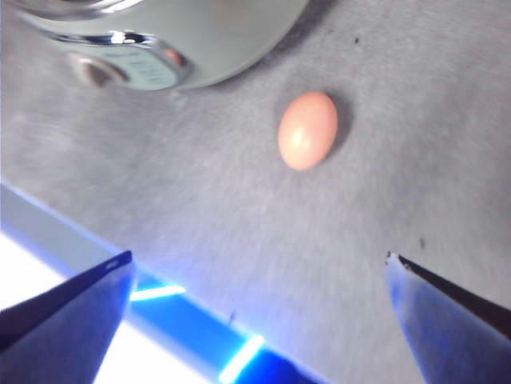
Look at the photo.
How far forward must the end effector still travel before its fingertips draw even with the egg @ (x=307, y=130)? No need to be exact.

0.15 meters

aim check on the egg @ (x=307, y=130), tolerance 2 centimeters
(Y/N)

N

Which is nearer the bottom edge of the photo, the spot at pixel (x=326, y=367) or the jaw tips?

the spot at pixel (x=326, y=367)

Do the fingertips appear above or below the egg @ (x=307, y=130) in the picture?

below

